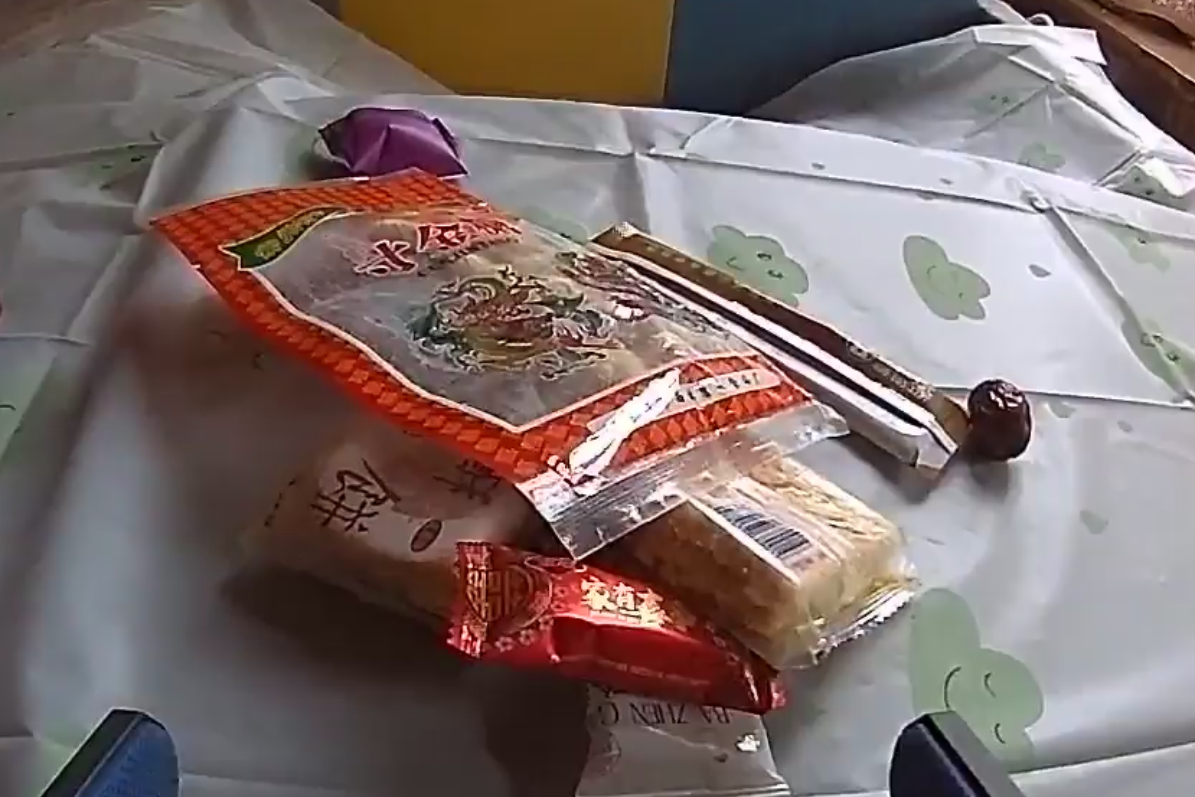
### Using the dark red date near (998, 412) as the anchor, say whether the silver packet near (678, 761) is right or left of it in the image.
left

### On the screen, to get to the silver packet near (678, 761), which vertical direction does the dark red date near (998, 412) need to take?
down

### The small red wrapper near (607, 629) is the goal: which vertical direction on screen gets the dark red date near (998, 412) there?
down

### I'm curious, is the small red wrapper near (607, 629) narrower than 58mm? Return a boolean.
true

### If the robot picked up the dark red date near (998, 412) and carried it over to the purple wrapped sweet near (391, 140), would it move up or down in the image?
up

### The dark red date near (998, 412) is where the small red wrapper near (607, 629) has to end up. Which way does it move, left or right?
right

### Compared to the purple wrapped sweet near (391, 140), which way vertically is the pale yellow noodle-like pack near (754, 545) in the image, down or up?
down

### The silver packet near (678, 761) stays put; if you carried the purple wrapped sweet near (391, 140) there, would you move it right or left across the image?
right

